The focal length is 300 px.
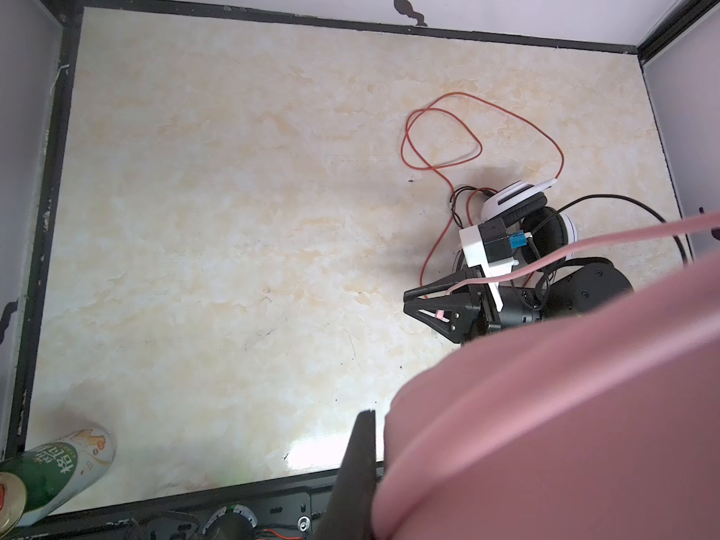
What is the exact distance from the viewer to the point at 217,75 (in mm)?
521

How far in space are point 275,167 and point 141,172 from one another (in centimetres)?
19.8

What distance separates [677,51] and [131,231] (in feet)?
3.698

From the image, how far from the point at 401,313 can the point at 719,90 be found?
2.518 ft

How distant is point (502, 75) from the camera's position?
22.89 inches

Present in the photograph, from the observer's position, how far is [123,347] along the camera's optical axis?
1.459 ft

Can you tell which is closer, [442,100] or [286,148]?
[286,148]

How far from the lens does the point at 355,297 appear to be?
48.4 cm

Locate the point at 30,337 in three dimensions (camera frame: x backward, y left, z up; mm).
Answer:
(-443, 438, -83)

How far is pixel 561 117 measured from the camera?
579 millimetres

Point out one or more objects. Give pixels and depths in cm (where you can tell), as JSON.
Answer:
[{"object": "pink cable", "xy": [693, 221]}, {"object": "white-and-black headset", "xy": [519, 200], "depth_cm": 43.3}]

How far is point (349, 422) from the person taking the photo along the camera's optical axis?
45.5 cm

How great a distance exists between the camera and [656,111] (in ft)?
2.101

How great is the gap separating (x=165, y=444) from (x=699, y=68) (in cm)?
115.9

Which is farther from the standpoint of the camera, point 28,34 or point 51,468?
point 28,34

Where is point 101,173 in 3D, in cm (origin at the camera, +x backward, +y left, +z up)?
(-47.8, 38.6, 13.7)

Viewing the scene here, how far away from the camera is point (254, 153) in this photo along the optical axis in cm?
50.6

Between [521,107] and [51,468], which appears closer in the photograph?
[51,468]
